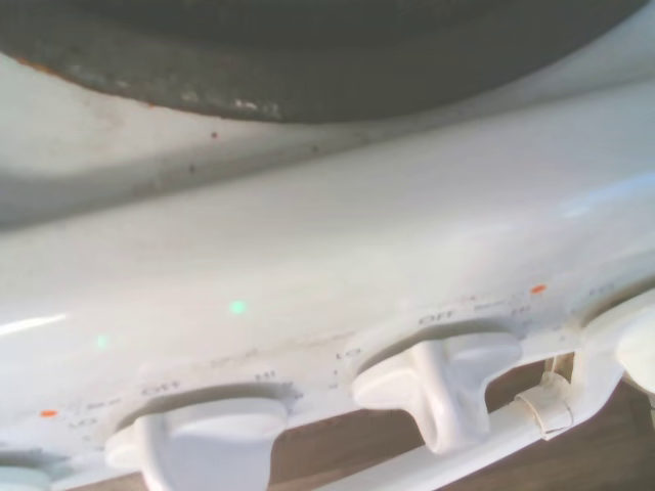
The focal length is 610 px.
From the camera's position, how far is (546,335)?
0.619 feet

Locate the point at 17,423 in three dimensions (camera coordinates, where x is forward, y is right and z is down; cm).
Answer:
(14.7, -7.6, 4.2)

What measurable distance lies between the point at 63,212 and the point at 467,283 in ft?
0.290

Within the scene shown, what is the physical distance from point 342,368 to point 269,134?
2.83 inches

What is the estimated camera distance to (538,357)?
8.21 inches

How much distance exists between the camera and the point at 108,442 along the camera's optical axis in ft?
0.531

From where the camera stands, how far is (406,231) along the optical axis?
4.88 inches

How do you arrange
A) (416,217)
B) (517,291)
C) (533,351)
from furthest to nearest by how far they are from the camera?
(533,351) → (517,291) → (416,217)

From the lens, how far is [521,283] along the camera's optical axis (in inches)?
5.86

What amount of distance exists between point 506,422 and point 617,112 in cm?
17.7

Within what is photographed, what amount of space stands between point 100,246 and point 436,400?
87 millimetres

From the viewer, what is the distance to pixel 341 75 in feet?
0.416

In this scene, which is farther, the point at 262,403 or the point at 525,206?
the point at 262,403

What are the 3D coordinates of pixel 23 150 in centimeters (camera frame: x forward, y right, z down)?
(12.9, -6.5, -2.0)

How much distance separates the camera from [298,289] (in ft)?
0.413

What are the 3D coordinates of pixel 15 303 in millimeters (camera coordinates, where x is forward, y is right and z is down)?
(116, -60, 10)

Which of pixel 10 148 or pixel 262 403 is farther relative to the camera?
pixel 262 403

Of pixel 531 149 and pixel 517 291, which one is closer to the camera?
pixel 531 149

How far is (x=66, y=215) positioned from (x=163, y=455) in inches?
2.50

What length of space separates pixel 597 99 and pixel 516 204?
2.8 centimetres

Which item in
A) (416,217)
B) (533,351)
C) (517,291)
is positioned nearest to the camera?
(416,217)

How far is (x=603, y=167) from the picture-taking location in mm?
127

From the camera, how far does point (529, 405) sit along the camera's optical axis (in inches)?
10.70
